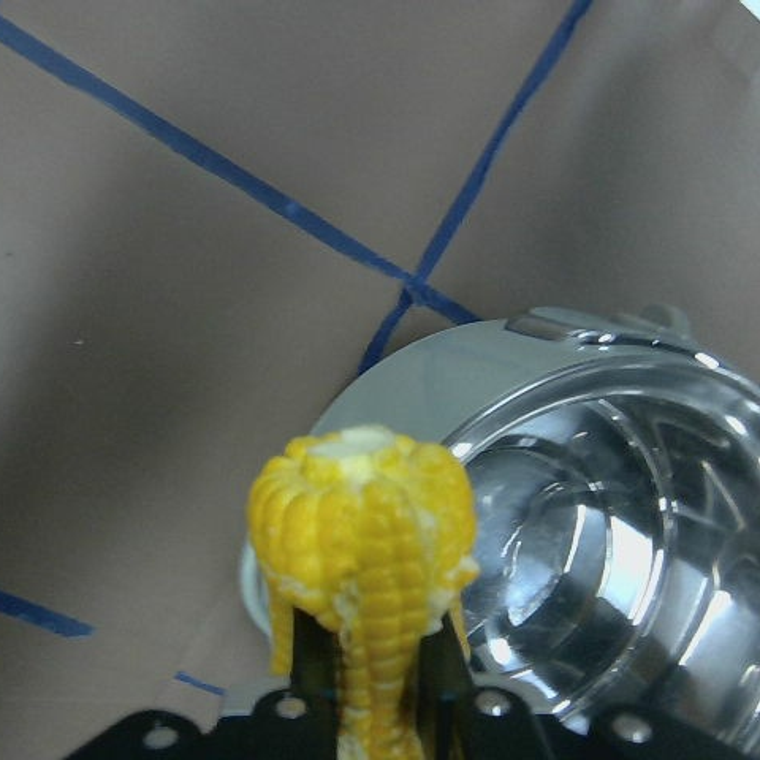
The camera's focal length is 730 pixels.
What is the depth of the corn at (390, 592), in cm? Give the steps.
True size ≈ 3.6 cm
Edge pixels: (269, 597), (459, 590)
Size in pixels = √((459 - 269)² + (597 - 590)²) = 190 px
Distance = focal length × true size / size in pixels = 730 × 3.6 / 190 = 13.8 cm
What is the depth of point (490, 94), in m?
0.385
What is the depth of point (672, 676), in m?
0.370
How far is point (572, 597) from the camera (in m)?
0.399
